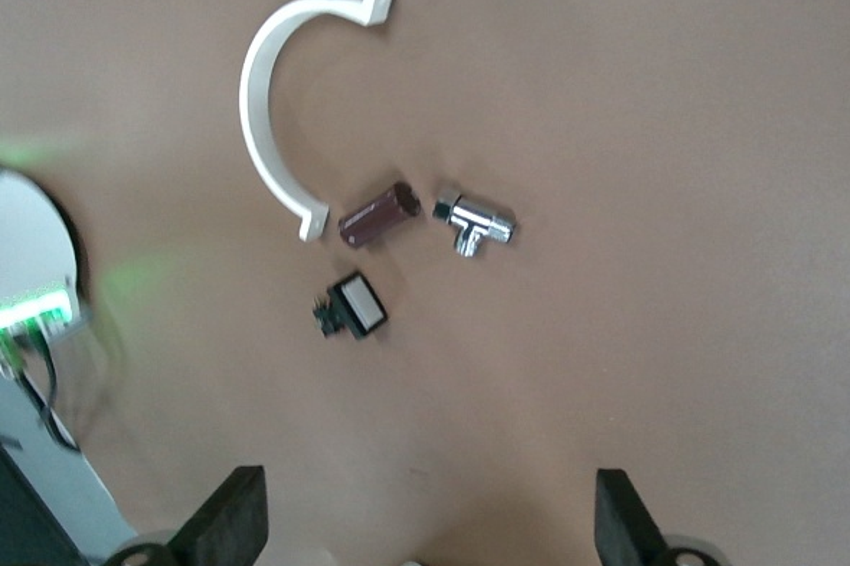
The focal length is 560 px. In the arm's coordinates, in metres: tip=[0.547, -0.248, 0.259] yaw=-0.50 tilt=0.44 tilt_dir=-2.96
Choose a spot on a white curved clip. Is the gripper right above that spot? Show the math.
White curved clip: at (255, 107)
Where the gripper would land: (578, 249)
Gap right in the image ≈ -0.255 m
Gap up in the image ≈ 0.099 m
Image right, in the arm's axes = (cos(yaw), sin(yaw)) = (cos(-0.50), sin(-0.50)) = (0.878, -0.479)
Image up, in the arm's axes = (-sin(yaw), cos(yaw)) = (0.479, 0.878)
Move = gap right × image right + gap up × image up = -0.255 × (0.878, -0.479) + 0.099 × (0.479, 0.878) = (-0.176, 0.209) m
New position = tip + move = (0.547, -0.248) + (-0.176, 0.209) = (0.371, -0.039) m
Distance to move = √((-0.176)² + 0.209²) = 0.273 m
Lined up (within 0.02 m)? 0.273 ≥ 0.02, so no
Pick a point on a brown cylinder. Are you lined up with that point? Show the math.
Brown cylinder: at (378, 215)
Where the gripper would land: (578, 249)
Gap right in the image ≈ -0.146 m
Gap up in the image ≈ 0.022 m
Image right, in the arm's axes = (cos(yaw), sin(yaw)) = (cos(-0.50), sin(-0.50)) = (0.878, -0.479)
Image up, in the arm's axes = (-sin(yaw), cos(yaw)) = (0.479, 0.878)
Move = gap right × image right + gap up × image up = -0.146 × (0.878, -0.479) + 0.022 × (0.479, 0.878) = (-0.118, 0.089) m
New position = tip + move = (0.547, -0.248) + (-0.118, 0.089) = (0.429, -0.159) m
Distance to move = √((-0.118)² + 0.089²) = 0.148 m
Lined up (within 0.02 m)? 0.148 ≥ 0.02, so no
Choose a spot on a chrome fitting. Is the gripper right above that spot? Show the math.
Chrome fitting: at (476, 221)
Where the gripper would land: (578, 249)
Gap right in the image ≈ -0.071 m
Gap up in the image ≈ 0.021 m
Image right, in the arm's axes = (cos(yaw), sin(yaw)) = (cos(-0.50), sin(-0.50)) = (0.878, -0.479)
Image up, in the arm's axes = (-sin(yaw), cos(yaw)) = (0.479, 0.878)
Move = gap right × image right + gap up × image up = -0.071 × (0.878, -0.479) + 0.021 × (0.479, 0.878) = (-0.052, 0.052) m
New position = tip + move = (0.547, -0.248) + (-0.052, 0.052) = (0.495, -0.196) m
Distance to move = √((-0.052)² + 0.052²) = 0.074 m
Lined up (within 0.02 m)? 0.074 ≥ 0.02, so no
